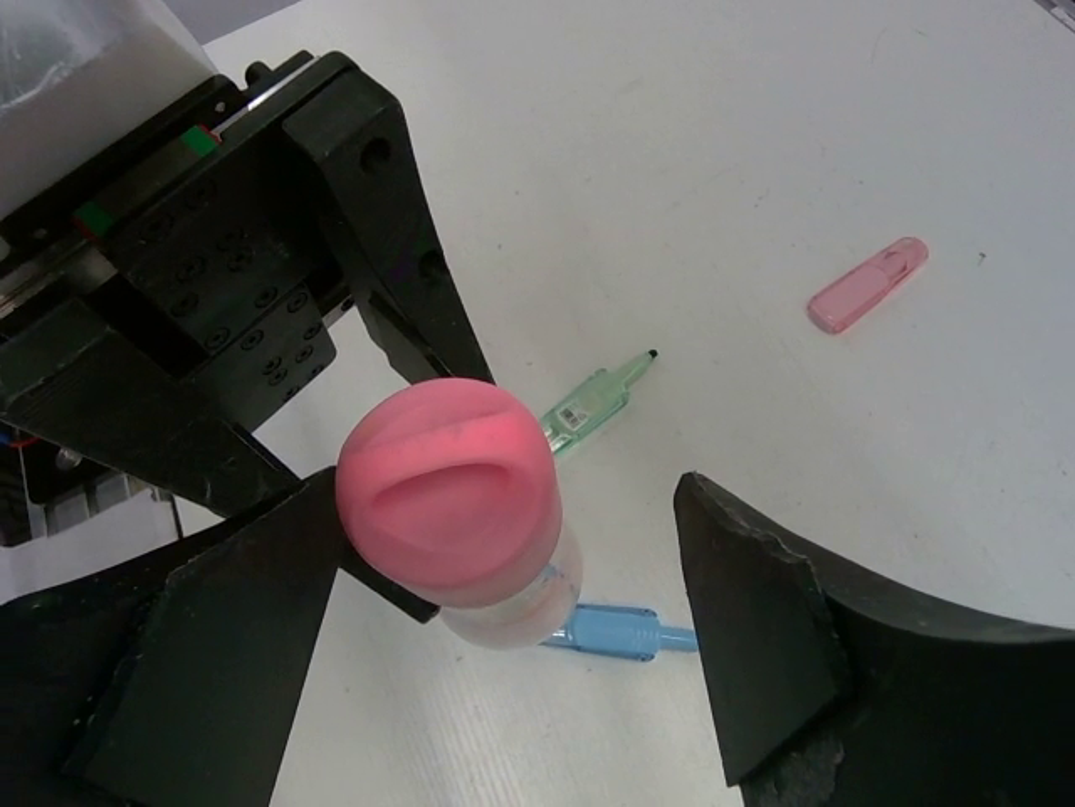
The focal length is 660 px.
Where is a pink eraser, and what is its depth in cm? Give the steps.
Location: (865, 284)
Edge pixels: (857, 267), (882, 300)
Size in pixels = √((882 - 857)² + (300 - 267)²) = 41 px
Actual size ≈ 2.6 cm
Distance from the camera = focal length · actual size / size in pixels = 660 · 2.6 / 41 = 41.9 cm
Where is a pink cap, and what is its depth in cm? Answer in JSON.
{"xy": [452, 505], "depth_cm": 11.9}
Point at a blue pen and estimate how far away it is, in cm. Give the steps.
Location: (622, 632)
Edge pixels: (618, 658), (625, 606)
Size in pixels = √((625 - 618)² + (658 - 606)²) = 52 px
Actual size ≈ 2.7 cm
Distance from the camera = focal length · actual size / size in pixels = 660 · 2.7 / 52 = 34.3 cm
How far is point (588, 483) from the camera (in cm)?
39.2
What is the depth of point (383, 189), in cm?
13.8
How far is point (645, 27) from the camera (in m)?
0.52
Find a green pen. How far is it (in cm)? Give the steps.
Location: (588, 404)
Edge pixels: (586, 380), (614, 414)
Size in pixels = √((614 - 586)² + (414 - 380)²) = 44 px
Actual size ≈ 2.6 cm
Distance from the camera = focal length · actual size / size in pixels = 660 · 2.6 / 44 = 39.0 cm
